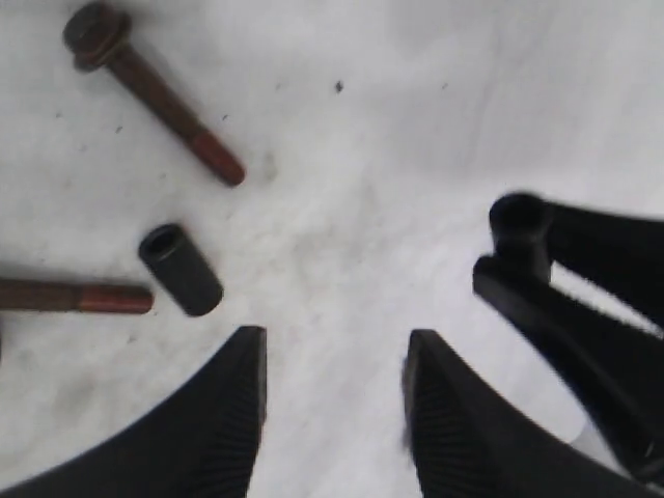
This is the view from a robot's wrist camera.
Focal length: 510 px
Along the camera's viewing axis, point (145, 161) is 7.1 in out.
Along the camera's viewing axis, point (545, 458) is 2.7 in out.
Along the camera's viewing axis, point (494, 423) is 3.1 in out.
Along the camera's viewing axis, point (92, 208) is 6.9 in out.
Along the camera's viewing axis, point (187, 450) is 2.7 in out.
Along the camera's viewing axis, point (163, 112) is 6.6 in out.
